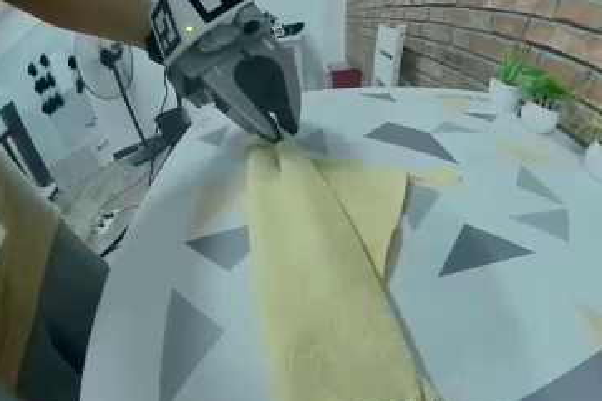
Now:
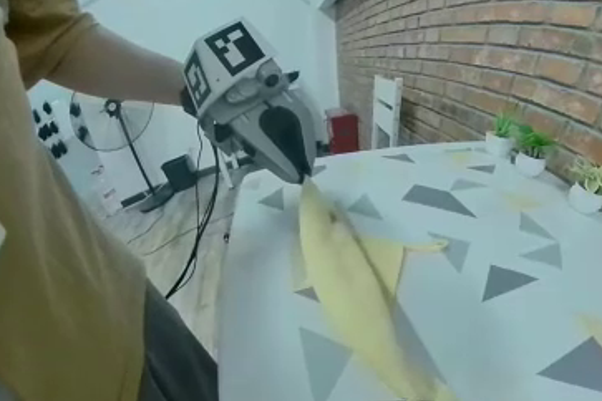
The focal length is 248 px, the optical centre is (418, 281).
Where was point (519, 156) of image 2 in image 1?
[527, 106]
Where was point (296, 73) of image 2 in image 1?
[299, 25]
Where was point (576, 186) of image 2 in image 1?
[594, 146]
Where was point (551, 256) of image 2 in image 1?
[556, 223]
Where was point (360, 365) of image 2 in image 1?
[231, 356]
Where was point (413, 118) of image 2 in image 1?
[416, 70]
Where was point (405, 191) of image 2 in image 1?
[374, 127]
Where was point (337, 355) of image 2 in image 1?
[207, 336]
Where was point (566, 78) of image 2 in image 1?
[591, 22]
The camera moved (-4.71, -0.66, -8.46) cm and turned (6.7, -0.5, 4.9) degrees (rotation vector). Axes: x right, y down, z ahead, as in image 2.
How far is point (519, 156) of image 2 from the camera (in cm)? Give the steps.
Same point in image 1: (527, 106)
Lens distortion: too large to triangulate
Depth by eye ≈ 45.7 cm
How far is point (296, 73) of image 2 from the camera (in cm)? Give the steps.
Same point in image 1: (299, 25)
Lens distortion: too large to triangulate
Depth by eye ≈ 174.2 cm
